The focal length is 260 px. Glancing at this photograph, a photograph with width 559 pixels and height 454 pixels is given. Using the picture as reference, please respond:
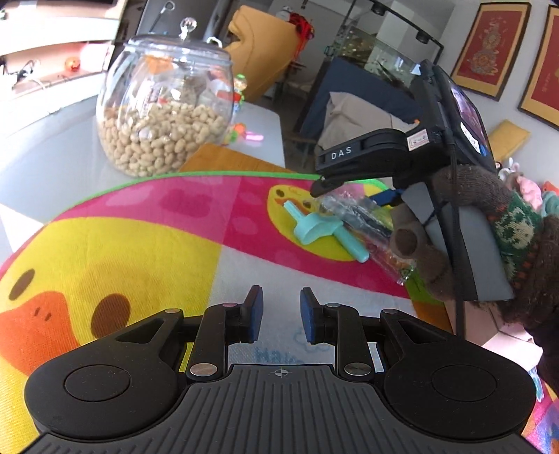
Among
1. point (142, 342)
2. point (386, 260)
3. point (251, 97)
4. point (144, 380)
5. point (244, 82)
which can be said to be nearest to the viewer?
point (144, 380)

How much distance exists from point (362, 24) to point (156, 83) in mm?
4644

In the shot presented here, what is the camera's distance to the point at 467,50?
1.426 meters

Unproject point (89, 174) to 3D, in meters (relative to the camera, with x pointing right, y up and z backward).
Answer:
(-0.348, 0.101, -0.375)

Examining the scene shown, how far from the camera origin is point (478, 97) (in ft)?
4.432

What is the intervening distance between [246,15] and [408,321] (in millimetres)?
1878

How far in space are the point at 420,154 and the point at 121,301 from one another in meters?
0.211

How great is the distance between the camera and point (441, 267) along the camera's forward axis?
0.481 feet

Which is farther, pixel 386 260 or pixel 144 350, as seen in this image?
pixel 386 260

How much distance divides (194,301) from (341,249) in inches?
6.34

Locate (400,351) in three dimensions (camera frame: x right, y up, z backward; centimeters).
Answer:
(3.6, -3.6, -6.6)

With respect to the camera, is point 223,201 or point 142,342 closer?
point 142,342

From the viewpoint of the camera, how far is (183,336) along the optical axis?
0.086 m

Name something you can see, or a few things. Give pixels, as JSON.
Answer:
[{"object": "peanut-filled glass jar", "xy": [164, 111]}]

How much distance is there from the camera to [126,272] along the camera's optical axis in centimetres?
14.2

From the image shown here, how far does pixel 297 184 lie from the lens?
0.331 m

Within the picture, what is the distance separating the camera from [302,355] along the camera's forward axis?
0.487ft

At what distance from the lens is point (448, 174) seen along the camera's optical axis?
0.469 feet
